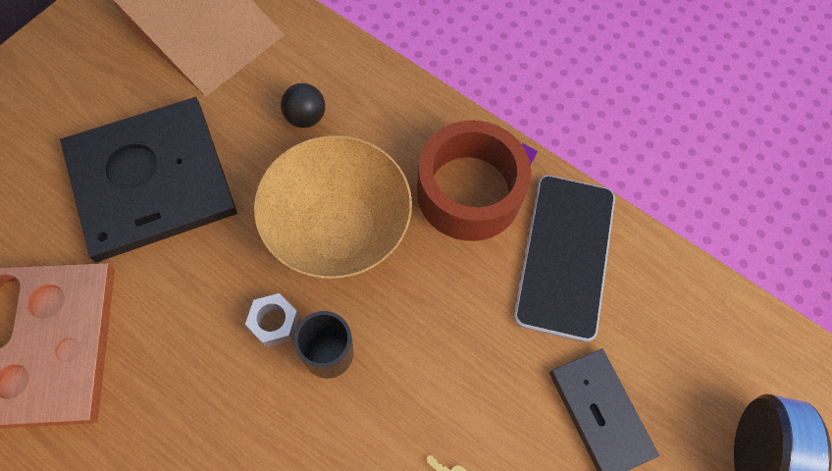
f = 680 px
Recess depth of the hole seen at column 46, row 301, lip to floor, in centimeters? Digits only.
0.8
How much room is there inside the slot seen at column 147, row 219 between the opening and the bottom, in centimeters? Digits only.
0.8
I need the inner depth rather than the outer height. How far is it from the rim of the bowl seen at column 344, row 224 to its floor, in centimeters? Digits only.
4.7
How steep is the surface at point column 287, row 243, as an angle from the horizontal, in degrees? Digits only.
51
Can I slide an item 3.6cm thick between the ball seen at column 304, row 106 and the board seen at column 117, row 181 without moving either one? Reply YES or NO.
YES
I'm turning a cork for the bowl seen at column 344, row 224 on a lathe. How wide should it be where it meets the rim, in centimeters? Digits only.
13.1
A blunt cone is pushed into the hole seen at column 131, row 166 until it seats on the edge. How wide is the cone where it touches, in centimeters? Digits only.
4.7
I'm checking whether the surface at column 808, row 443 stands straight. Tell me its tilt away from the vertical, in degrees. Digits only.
86
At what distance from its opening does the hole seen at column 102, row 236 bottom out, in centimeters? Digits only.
0.7
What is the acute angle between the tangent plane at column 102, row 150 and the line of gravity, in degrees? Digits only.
90
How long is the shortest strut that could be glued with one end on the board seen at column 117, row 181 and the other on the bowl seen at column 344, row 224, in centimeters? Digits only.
4.1
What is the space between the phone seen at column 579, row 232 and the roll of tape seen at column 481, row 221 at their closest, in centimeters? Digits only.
1.2
